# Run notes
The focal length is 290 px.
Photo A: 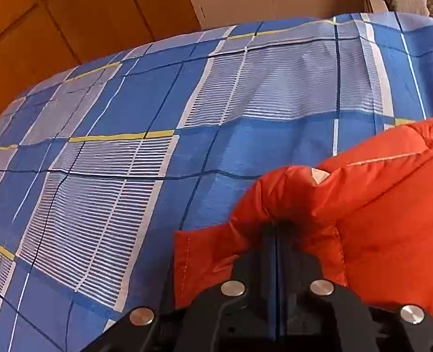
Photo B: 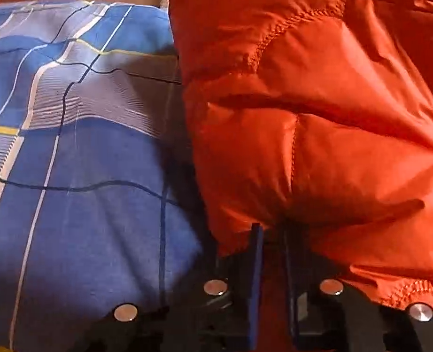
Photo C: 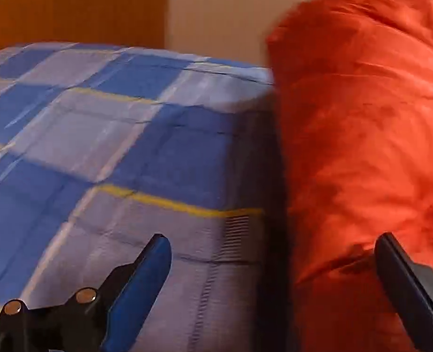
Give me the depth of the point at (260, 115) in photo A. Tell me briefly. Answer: I'd say 22.3cm.
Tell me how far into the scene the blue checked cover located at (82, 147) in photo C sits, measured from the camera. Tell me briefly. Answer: Somewhere near 31.9cm.
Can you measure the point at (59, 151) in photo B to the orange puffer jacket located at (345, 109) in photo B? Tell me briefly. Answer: Roughly 18.2cm in a straight line.
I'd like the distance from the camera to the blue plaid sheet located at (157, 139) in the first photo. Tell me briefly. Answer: About 26.0cm.
